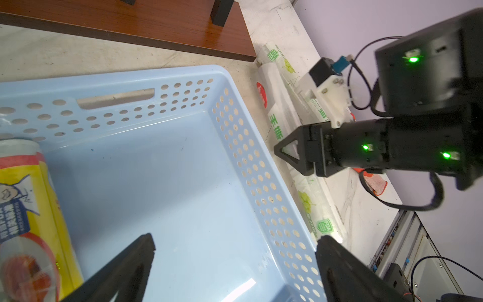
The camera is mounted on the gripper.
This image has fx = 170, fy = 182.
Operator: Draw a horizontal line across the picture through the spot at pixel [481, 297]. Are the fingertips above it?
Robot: Yes.
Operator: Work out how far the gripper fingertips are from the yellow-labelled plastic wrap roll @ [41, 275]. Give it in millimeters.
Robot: 159 millimeters.
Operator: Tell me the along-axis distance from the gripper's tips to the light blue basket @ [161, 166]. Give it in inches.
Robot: 5.1 inches.
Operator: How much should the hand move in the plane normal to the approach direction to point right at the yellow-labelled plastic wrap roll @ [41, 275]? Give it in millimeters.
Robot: 150 millimeters to the left, 51 millimeters down.
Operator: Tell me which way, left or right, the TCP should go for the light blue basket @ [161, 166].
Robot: Left.
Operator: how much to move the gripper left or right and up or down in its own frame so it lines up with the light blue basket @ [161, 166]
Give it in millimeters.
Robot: 102 millimeters to the left, 34 millimeters down.
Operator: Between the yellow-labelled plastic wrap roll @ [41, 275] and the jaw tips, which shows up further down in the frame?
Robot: The yellow-labelled plastic wrap roll @ [41, 275].
